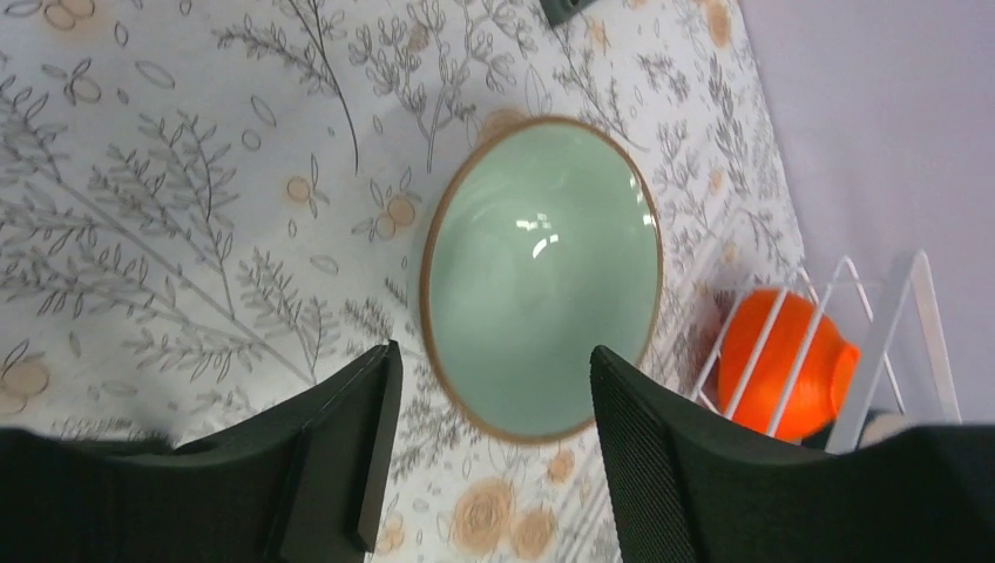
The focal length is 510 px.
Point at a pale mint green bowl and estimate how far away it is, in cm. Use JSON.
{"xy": [540, 284], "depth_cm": 23.9}
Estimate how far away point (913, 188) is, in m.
0.37
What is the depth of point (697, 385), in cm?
35.7
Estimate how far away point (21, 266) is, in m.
0.14
